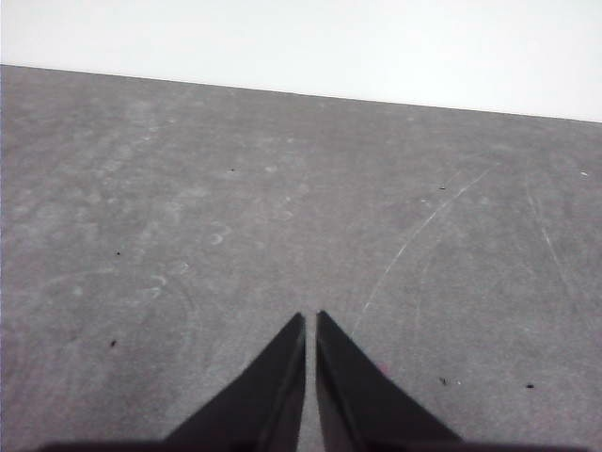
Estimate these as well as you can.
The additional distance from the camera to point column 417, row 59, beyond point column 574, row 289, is 12.3 in.
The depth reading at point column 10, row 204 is 14.2 in.
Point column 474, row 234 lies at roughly 15.3 in from the camera.
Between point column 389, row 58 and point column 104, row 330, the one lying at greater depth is point column 389, row 58.
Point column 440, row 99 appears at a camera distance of 26.9 in.
